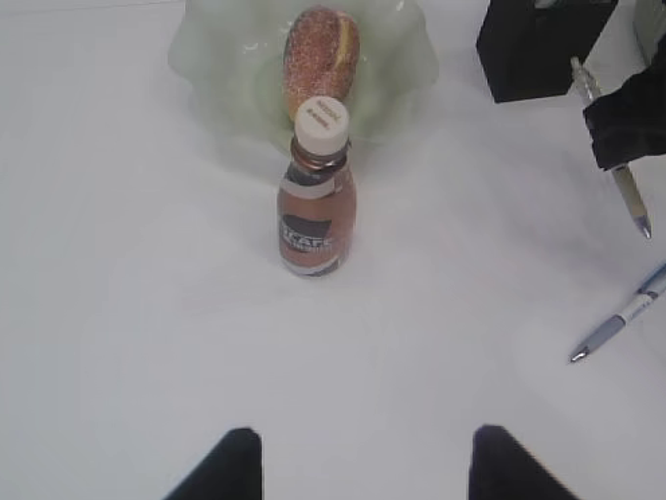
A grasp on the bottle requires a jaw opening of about 0.05 m.
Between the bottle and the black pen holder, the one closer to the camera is the bottle.
